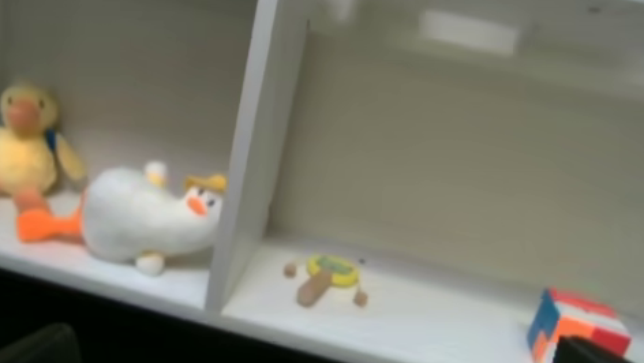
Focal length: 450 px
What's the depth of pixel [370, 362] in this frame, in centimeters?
33.0 cm
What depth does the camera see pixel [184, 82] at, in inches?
18.0 in
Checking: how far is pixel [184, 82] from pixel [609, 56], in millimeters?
425 mm
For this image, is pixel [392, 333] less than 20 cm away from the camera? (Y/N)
N
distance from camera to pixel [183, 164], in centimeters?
47.8 cm
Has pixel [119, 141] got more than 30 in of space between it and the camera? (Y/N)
N
